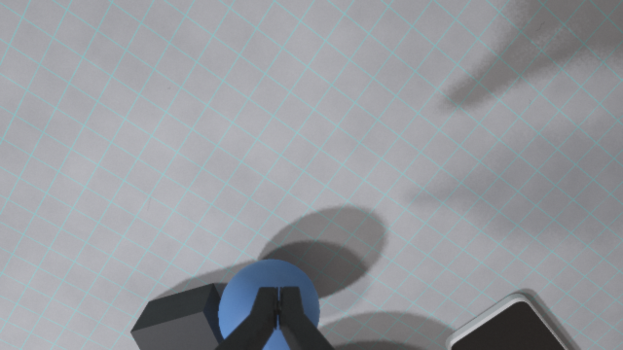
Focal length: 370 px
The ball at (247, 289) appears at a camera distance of two hundred twenty-one millimetres.
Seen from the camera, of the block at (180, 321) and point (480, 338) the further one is point (480, 338).
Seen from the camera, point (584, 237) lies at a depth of two hundred seventy-four millimetres.
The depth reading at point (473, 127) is two hundred forty-five millimetres.
